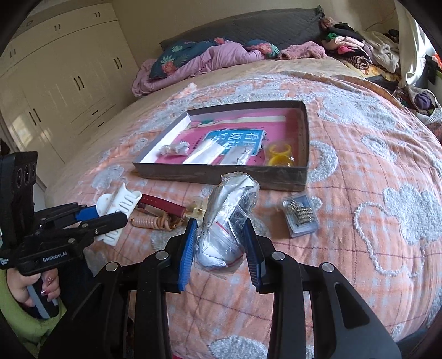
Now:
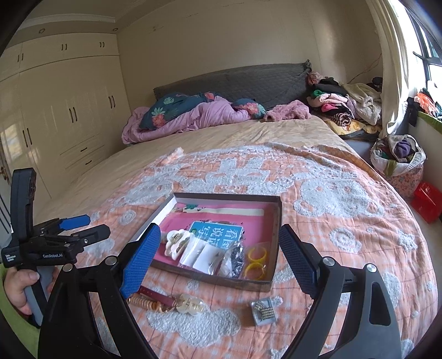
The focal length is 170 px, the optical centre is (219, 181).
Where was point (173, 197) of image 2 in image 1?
[186, 115]
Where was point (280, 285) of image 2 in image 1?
[316, 183]
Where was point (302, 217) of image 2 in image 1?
[329, 122]
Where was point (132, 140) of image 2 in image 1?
[144, 91]
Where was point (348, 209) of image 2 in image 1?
[376, 123]
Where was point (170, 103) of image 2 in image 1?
[178, 50]
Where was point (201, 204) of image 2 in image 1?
[217, 117]
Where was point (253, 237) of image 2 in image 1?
[277, 138]
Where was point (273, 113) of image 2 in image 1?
[288, 52]
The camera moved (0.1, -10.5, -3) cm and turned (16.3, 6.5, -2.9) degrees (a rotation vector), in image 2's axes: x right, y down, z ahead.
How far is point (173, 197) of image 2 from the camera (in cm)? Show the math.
Same point in image 1: (186, 115)
Lens distortion: too large to triangulate
Depth ≈ 48.8 cm
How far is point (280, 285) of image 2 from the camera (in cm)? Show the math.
Same point in image 1: (316, 183)
Lens distortion: too large to triangulate
Depth ≈ 22.9 cm
